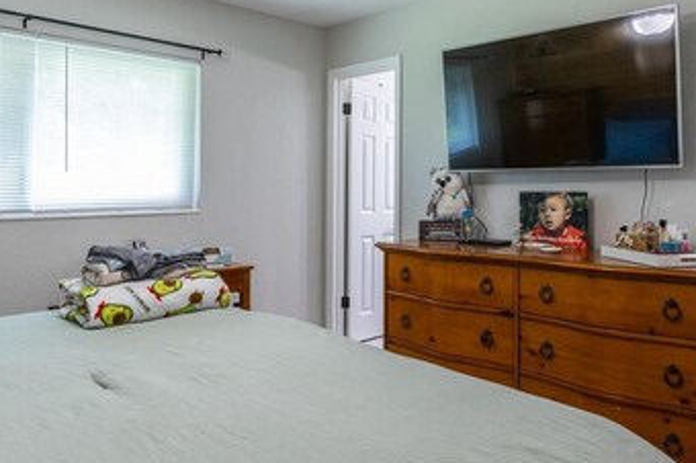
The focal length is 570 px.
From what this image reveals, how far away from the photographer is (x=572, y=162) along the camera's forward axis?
9.10 feet

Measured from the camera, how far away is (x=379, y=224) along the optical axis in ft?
15.2

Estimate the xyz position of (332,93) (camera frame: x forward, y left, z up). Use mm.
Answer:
(4276, 106, 1049)

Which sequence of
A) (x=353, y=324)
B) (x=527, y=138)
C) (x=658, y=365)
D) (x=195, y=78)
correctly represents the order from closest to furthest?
1. (x=658, y=365)
2. (x=527, y=138)
3. (x=195, y=78)
4. (x=353, y=324)

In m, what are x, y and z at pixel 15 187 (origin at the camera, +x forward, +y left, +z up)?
(3.02, 1.70, 0.23)

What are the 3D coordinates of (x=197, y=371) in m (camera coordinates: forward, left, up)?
(1.54, 0.39, -0.36)

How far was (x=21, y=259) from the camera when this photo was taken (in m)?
3.05

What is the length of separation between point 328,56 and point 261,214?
1.32m

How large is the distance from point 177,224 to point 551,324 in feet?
7.52

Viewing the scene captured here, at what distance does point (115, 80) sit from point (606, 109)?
8.75ft

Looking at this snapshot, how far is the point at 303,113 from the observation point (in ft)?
13.8

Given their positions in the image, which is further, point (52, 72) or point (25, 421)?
point (52, 72)

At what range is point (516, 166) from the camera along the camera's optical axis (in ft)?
9.91

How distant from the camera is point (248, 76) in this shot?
3.88 metres

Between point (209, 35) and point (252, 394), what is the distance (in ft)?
9.53

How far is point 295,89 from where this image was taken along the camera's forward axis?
163 inches

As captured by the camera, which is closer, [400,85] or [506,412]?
[506,412]

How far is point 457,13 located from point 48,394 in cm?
297

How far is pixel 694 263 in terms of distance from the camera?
2161 mm

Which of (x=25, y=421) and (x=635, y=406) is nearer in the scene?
(x=25, y=421)

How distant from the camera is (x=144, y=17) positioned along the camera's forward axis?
11.1ft

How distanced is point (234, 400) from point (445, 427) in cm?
48

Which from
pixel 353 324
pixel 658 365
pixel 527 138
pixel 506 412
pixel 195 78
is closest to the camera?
pixel 506 412
